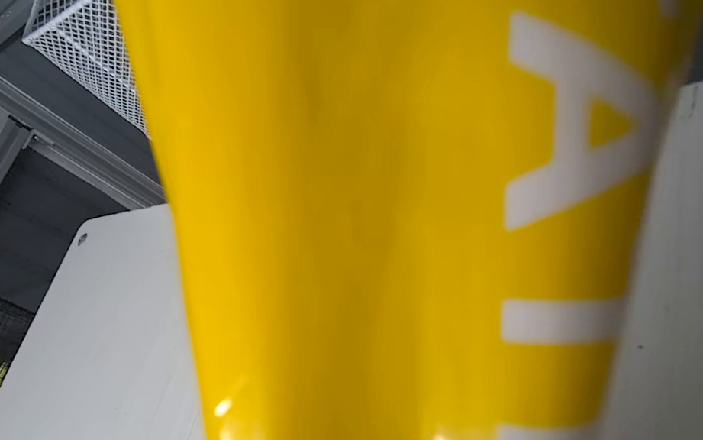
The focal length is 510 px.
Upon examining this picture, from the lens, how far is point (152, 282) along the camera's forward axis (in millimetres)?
333

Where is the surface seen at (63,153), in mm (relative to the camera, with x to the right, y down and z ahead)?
(-422, -86, 803)

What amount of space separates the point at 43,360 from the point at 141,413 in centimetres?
16.0

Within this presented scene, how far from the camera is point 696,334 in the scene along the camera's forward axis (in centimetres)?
12.8

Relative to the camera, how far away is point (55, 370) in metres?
0.361

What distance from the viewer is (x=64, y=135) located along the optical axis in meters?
0.795

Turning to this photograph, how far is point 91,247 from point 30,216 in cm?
43.9

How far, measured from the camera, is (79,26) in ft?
1.085

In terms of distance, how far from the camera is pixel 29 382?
380mm

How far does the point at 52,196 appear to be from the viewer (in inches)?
31.61

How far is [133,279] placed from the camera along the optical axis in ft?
1.148

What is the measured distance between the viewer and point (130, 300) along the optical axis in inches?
13.41

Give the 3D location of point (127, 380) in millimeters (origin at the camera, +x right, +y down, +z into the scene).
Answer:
(-128, 87, 296)

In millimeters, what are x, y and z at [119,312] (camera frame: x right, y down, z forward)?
(-151, 58, 343)
